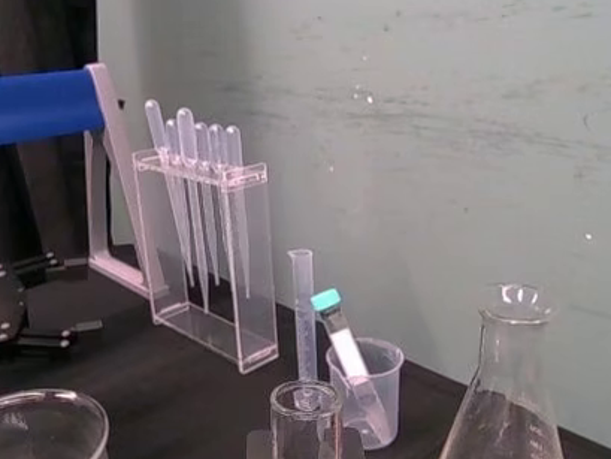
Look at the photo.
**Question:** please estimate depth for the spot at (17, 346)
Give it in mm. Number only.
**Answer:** 407

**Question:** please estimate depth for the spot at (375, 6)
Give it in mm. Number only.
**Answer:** 814

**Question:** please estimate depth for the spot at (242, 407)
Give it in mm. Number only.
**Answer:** 498

